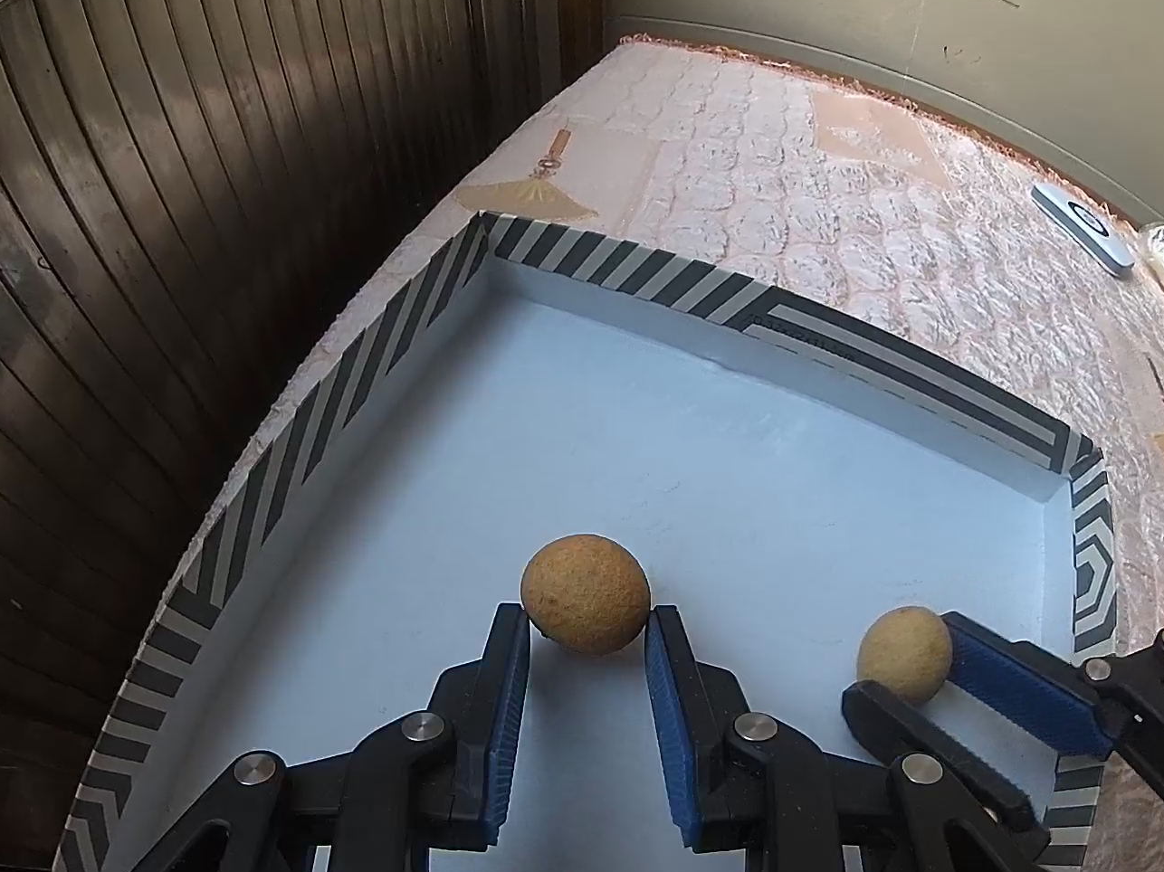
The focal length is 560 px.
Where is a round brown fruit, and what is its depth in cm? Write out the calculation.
Position in the image: (583, 592)
Endpoints: (561, 644), (612, 541)
Size in the image = sqrt((612 - 561)^2 + (644 - 541)^2) = 115 px
Real size ≈ 2.4 cm
Depth = focal length * real size / size in the image = 560 * 2.4 / 115 = 11.7 cm
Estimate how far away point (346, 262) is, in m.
0.351
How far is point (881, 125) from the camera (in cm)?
30.9
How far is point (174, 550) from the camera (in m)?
0.258
